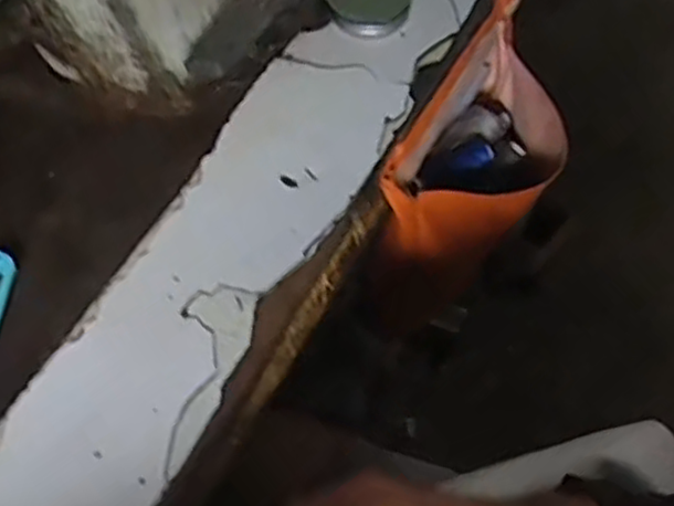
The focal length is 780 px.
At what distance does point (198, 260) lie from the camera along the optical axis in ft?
1.48

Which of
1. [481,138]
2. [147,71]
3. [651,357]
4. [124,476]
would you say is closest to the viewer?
[124,476]

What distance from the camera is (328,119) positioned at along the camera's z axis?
0.51 meters

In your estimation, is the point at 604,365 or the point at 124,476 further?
the point at 604,365

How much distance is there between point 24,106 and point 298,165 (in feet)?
0.63

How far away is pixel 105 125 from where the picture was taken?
52.7 centimetres

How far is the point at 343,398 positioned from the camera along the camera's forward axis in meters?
0.61

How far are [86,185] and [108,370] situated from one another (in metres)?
0.14

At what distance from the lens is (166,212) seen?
1.563ft

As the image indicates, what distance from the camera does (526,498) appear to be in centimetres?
34.5

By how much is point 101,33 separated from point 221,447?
24.5 cm

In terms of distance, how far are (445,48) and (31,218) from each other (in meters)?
0.29

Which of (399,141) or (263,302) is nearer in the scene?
(263,302)

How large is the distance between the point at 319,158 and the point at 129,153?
0.406ft

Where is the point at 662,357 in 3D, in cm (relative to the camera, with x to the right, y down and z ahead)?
(48.8, 15.6, 114.9)

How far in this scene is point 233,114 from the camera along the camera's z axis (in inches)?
20.15

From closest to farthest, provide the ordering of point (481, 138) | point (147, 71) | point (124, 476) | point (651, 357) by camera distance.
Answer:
point (124, 476)
point (147, 71)
point (481, 138)
point (651, 357)

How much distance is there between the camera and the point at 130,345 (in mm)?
427

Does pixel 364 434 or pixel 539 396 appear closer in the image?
pixel 364 434

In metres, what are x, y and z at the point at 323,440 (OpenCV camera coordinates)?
(-0.011, 0.147, 0.607)

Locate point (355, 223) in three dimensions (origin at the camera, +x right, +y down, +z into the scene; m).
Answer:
(0.011, -0.018, 0.480)

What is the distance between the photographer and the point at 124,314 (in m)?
0.44

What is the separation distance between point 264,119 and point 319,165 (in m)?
0.05
